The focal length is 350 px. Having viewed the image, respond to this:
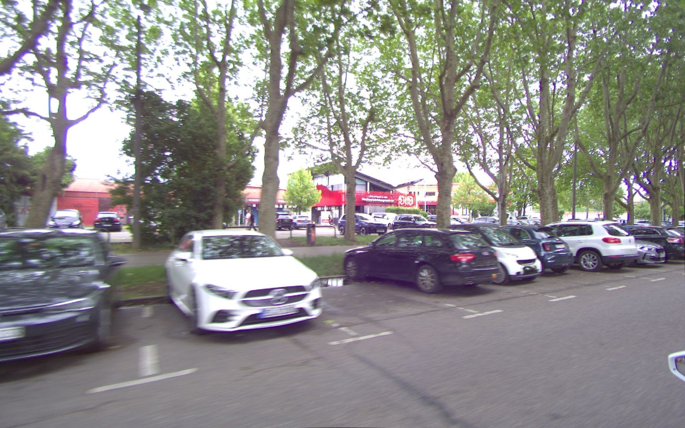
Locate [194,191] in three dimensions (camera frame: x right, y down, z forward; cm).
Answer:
(-656, -106, 1530)

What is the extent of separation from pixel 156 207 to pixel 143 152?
2922 mm

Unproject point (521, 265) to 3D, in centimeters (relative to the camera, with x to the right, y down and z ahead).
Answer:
(454, 121, 903)

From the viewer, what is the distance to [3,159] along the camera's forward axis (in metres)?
26.8

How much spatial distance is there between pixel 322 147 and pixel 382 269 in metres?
14.8

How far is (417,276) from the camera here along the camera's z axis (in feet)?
26.5

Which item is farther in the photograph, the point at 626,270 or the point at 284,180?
the point at 284,180

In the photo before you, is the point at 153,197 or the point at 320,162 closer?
the point at 153,197

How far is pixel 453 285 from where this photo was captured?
8477 mm

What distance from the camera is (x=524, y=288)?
26.4ft

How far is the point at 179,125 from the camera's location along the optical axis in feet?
47.7

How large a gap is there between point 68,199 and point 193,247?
34425mm

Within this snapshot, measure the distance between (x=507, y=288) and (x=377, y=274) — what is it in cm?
312

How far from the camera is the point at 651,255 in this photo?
498 inches

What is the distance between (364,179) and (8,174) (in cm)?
3584

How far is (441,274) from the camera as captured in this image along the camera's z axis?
24.6ft

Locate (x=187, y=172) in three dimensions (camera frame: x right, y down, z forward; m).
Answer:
(-7.14, -1.92, 15.95)

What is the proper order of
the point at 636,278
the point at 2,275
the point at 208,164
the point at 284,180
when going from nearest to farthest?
the point at 2,275, the point at 636,278, the point at 208,164, the point at 284,180

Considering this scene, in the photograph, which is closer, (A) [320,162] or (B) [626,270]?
(B) [626,270]

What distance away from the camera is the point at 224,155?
19262 millimetres

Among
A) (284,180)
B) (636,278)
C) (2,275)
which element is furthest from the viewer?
(284,180)

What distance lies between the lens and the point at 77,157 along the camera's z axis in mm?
32312

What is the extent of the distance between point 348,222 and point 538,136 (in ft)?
35.6
